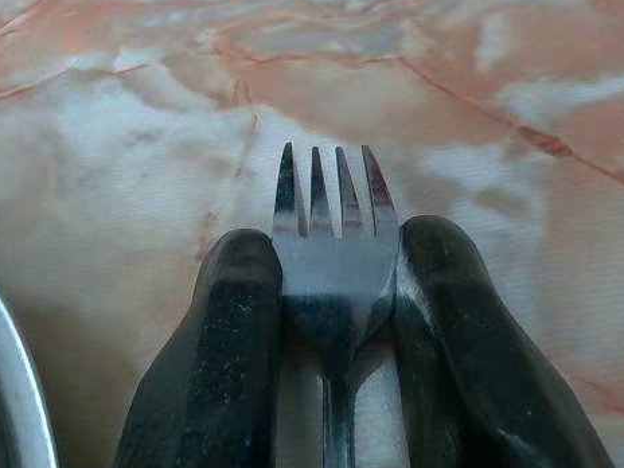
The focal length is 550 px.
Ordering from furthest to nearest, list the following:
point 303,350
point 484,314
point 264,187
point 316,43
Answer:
1. point 316,43
2. point 264,187
3. point 303,350
4. point 484,314

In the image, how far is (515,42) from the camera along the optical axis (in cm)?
14.6

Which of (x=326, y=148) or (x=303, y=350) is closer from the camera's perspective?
(x=303, y=350)

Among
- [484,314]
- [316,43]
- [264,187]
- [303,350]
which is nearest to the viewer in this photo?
[484,314]

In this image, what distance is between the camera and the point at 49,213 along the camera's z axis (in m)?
0.14

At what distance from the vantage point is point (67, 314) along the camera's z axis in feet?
0.39

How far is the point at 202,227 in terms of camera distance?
0.13 meters

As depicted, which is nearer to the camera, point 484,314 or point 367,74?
point 484,314

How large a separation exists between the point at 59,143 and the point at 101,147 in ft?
0.04

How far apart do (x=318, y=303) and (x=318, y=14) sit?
4.13 inches

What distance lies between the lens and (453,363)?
6.6 centimetres

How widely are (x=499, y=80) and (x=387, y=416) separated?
9.2 centimetres

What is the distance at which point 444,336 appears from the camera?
70 millimetres

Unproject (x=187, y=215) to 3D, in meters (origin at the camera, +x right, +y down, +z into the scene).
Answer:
(-0.030, -0.004, 0.130)

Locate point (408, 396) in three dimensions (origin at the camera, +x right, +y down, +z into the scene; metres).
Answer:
(0.015, 0.025, 0.086)

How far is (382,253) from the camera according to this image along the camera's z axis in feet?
0.33

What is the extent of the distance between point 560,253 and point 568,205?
13 mm

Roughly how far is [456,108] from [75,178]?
0.10 metres

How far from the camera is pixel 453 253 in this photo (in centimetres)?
8.9

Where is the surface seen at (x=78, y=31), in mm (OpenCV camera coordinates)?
(-77, -67, 175)

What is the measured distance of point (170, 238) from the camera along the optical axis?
12.7cm

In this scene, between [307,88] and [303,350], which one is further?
[307,88]
